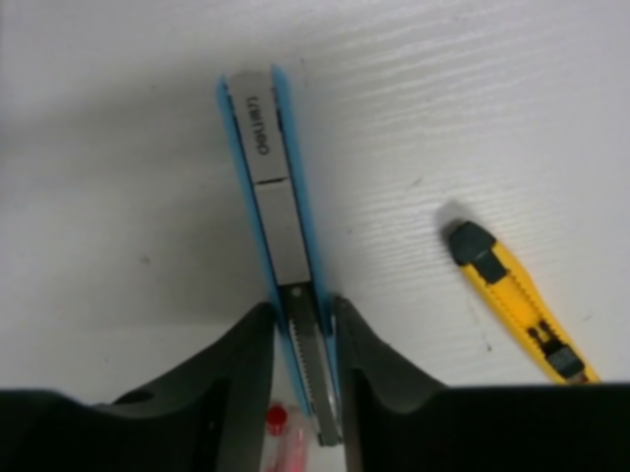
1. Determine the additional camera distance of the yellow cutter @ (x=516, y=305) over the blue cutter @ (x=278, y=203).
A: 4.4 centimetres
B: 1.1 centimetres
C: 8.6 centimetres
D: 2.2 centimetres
D
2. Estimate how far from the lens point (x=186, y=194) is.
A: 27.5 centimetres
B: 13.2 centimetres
B
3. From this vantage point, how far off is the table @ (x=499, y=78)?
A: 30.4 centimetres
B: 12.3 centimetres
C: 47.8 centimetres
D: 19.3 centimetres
B
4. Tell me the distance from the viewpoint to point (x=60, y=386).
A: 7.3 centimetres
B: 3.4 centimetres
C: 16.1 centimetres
C
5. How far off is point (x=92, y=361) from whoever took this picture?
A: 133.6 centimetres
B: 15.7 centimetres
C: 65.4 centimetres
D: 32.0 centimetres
B
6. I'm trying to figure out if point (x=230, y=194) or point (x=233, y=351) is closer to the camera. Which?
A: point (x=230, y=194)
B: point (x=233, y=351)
B
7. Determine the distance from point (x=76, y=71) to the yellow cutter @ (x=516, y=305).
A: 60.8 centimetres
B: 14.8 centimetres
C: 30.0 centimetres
B
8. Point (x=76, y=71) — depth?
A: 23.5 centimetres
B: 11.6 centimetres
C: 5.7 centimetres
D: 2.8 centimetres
B
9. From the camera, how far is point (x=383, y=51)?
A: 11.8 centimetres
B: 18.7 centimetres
A
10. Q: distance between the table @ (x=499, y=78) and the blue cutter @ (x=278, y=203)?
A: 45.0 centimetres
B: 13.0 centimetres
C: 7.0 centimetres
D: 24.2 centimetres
C
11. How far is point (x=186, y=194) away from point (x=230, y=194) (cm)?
1.3 centimetres
